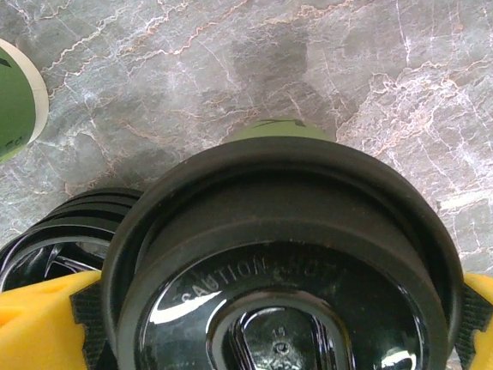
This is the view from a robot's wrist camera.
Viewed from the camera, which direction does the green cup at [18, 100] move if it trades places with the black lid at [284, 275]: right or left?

Right.

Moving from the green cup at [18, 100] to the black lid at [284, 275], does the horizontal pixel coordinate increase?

Yes.

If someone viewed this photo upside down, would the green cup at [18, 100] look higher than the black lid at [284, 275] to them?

No.

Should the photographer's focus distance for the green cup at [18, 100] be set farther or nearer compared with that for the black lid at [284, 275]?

Farther.

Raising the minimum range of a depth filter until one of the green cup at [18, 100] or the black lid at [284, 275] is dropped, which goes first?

The black lid.

